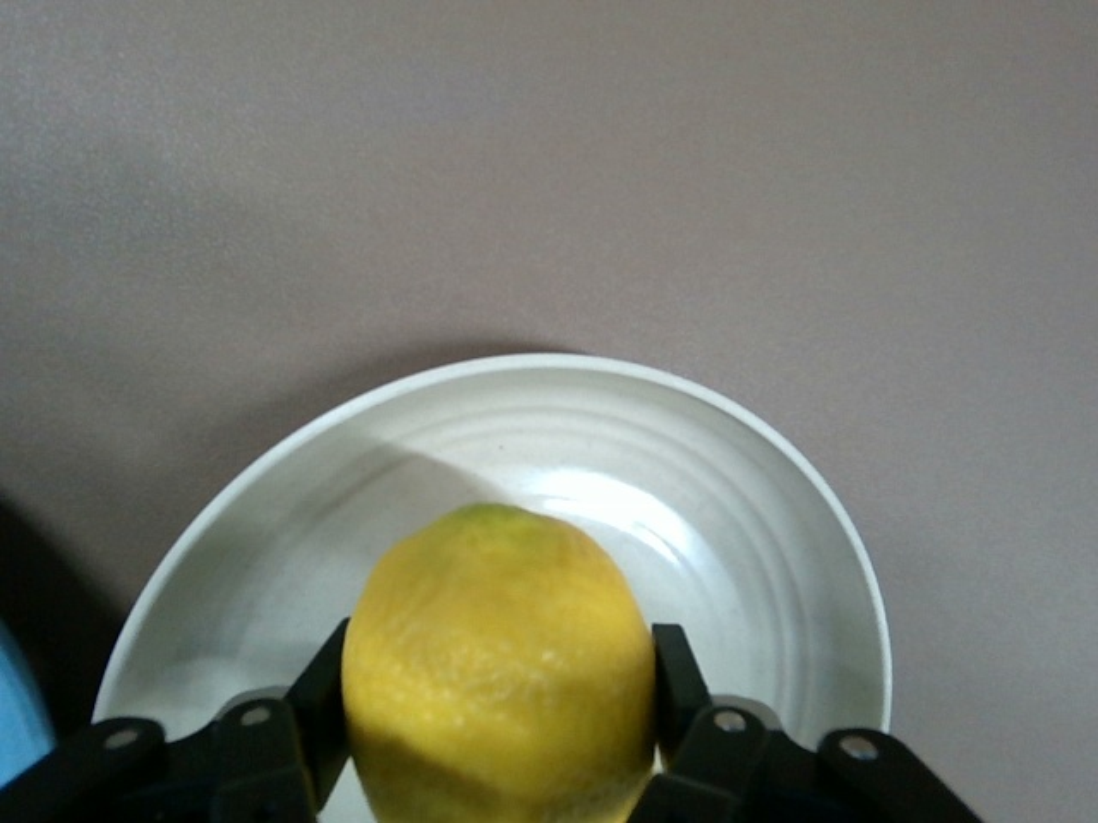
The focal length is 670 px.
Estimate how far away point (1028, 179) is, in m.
0.205
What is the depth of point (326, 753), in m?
0.125
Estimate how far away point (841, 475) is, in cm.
20.1
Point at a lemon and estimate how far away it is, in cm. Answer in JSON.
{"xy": [501, 659], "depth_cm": 11.3}
